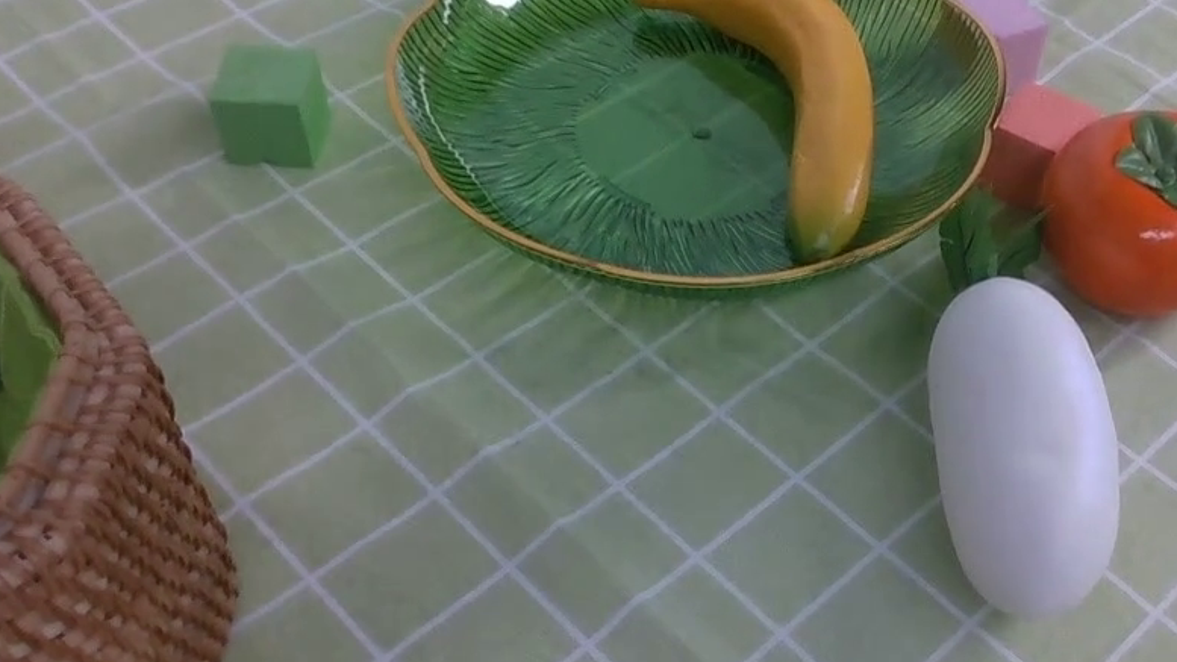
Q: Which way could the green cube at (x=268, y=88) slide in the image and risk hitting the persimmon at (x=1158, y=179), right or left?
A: right
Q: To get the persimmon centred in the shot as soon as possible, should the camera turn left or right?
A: right
